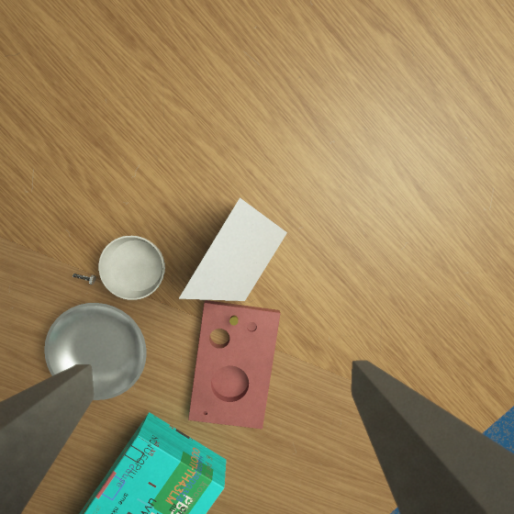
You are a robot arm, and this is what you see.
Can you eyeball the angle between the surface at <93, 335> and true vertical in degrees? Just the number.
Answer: 90
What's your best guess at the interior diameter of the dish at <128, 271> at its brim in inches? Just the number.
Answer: 2.3
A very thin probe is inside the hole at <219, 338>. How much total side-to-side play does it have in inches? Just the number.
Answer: 0.8
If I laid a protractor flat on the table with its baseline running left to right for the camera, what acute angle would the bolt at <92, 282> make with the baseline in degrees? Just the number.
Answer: 15
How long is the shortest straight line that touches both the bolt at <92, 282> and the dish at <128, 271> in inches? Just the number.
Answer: 0.6
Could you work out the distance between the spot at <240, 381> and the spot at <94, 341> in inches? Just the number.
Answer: 6.1
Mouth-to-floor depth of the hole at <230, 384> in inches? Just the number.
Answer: 0.4
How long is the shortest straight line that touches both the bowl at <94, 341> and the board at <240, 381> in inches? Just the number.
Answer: 2.0
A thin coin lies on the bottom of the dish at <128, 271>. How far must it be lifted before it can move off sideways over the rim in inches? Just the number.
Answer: 0.7
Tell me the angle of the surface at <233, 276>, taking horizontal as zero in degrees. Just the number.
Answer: 66
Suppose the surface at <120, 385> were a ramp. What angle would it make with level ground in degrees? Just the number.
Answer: 46
